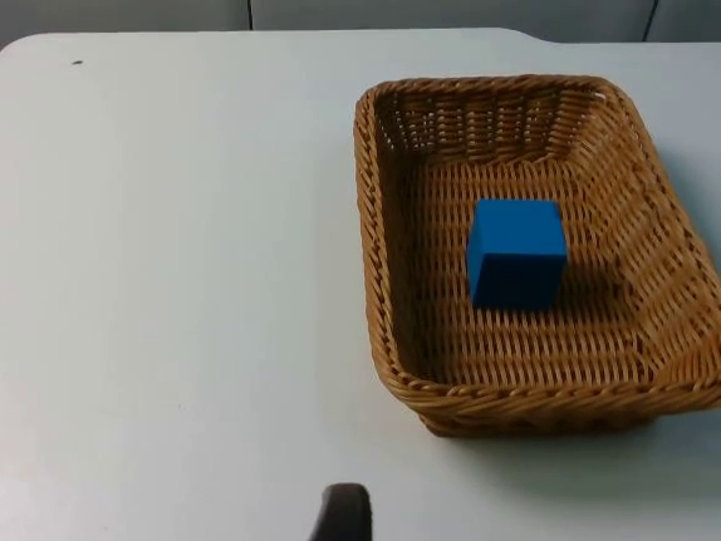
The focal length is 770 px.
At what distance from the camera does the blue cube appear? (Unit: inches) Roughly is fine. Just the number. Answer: 18
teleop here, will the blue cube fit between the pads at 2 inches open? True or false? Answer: false
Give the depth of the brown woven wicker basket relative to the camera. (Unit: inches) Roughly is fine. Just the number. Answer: 19
